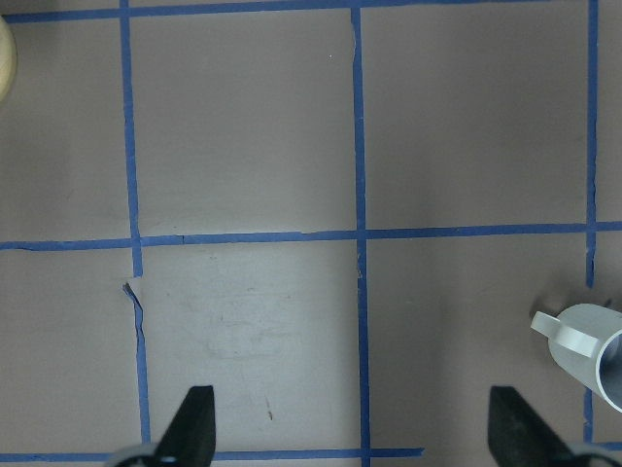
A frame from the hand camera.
**Question:** How far does the camera sit from the surface at (394, 446)? Round it. Tell me briefly.
**Answer:** Looks like 49 cm.

**Question:** Where along the depth axis is the surface at (323, 133), counting from the camera? Round it. Tell me briefly.
**Answer:** The camera is 47 cm from the surface at (323, 133).

**Question:** the depth at the surface at (9, 18)? Round it. Tell me briefly.
**Answer:** About 47 cm.

**Question:** Could you estimate how far the surface at (134, 171) is from the camera? Round it. Tell me briefly.
**Answer:** Somewhere near 48 cm.

**Question:** What's the distance to the surface at (181, 245) from the camera position? Round it. Tell me briefly.
**Answer:** Estimated at 48 cm.

